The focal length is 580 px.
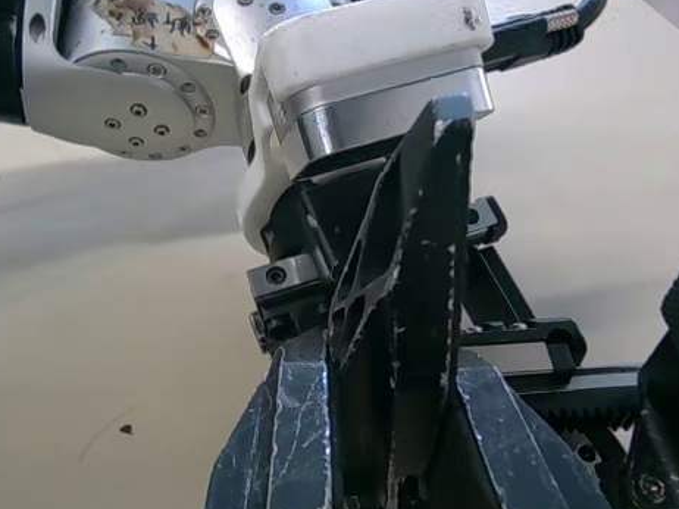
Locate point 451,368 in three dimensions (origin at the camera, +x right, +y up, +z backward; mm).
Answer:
(14, -14, -71)

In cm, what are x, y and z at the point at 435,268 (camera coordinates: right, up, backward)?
(1.1, -0.2, -6.6)

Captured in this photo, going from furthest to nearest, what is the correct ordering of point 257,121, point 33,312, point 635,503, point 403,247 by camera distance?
1. point 33,312
2. point 257,121
3. point 635,503
4. point 403,247

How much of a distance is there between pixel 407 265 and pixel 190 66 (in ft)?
0.524

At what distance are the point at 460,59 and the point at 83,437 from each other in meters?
0.159

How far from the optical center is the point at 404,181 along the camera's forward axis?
0.068 metres

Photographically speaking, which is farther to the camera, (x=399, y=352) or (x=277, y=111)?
(x=277, y=111)

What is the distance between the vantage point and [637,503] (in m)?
0.107

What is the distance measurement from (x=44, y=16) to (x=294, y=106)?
12.4cm

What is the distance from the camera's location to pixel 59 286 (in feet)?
0.755

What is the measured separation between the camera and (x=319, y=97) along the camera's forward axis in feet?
0.384

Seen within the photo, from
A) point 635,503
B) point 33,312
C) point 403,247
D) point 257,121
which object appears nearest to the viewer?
point 403,247

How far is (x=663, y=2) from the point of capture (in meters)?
0.343

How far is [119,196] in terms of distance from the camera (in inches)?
10.30

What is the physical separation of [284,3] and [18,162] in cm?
16.2

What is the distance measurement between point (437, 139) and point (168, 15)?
0.556ft

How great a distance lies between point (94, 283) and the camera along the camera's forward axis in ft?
0.752

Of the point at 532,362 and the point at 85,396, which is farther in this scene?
the point at 85,396

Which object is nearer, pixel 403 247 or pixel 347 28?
pixel 403 247

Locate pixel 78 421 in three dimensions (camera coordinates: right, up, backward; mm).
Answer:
(-86, -55, -189)

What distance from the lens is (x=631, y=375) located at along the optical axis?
118mm

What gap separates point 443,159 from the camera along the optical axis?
6.4 cm
